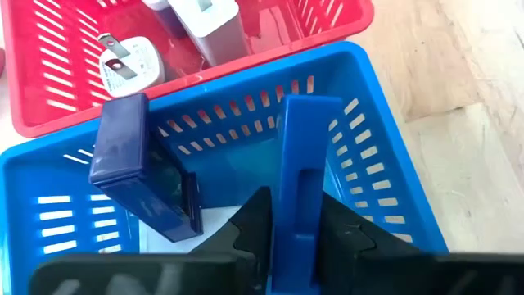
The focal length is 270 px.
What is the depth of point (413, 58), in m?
0.156
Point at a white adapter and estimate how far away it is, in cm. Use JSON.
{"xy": [129, 61], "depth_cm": 13.0}
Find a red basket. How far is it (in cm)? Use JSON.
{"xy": [53, 28], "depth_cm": 13.8}
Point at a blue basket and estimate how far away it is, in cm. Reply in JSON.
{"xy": [214, 122], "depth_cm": 12.3}
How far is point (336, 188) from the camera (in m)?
0.144
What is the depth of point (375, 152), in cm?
10.5
